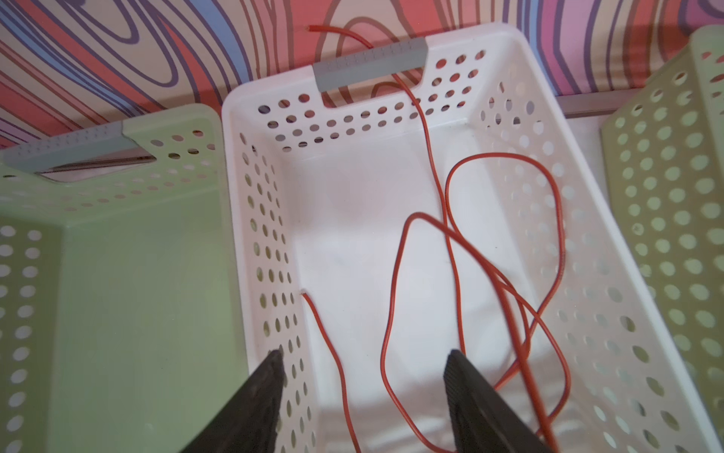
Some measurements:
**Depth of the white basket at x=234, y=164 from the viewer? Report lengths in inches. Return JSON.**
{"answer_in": 6.2}

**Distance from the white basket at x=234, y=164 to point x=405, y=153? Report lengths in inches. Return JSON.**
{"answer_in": 5.8}

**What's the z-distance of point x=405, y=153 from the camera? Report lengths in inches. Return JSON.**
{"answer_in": 9.4}

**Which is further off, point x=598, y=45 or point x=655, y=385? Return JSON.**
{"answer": "point x=598, y=45"}

